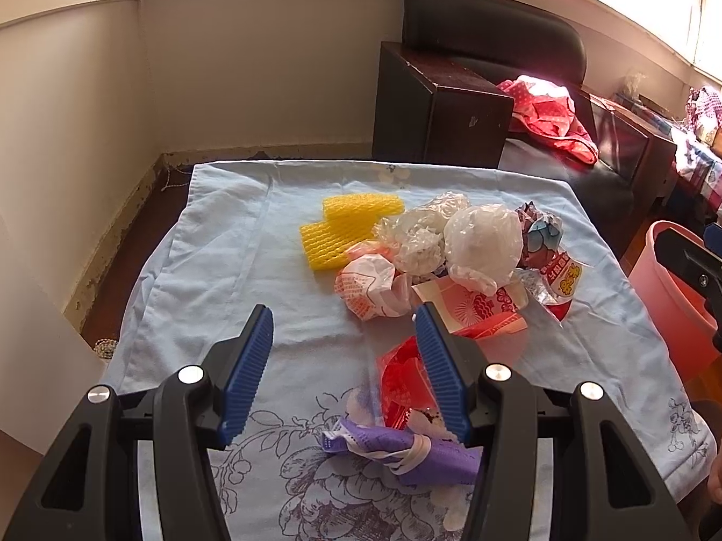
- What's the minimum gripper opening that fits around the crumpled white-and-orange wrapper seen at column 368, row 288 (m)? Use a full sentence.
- The physical width of the crumpled white-and-orange wrapper seen at column 368, row 288 comes out to 0.056 m.
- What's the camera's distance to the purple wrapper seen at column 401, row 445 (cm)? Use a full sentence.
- Relative to the camera, the purple wrapper seen at column 401, row 445 sits at a depth of 14.4 cm.
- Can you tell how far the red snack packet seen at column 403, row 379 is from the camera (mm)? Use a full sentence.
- From the lens, the red snack packet seen at column 403, row 379 is about 150 mm away.
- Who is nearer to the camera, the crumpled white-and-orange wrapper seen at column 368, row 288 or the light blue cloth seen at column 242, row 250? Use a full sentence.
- Between the crumpled white-and-orange wrapper seen at column 368, row 288 and the light blue cloth seen at column 242, row 250, the one that comes first in depth is the crumpled white-and-orange wrapper.
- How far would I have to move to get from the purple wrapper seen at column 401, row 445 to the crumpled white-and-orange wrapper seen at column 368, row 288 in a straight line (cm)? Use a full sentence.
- The real-world distance between the purple wrapper seen at column 401, row 445 and the crumpled white-and-orange wrapper seen at column 368, row 288 is approximately 11.0 cm.
